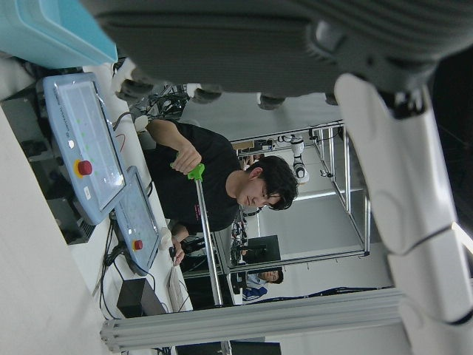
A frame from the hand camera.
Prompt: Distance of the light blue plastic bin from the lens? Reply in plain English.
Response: It's roughly 495mm from the lens.

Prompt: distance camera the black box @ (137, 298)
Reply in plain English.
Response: Roughly 914mm.

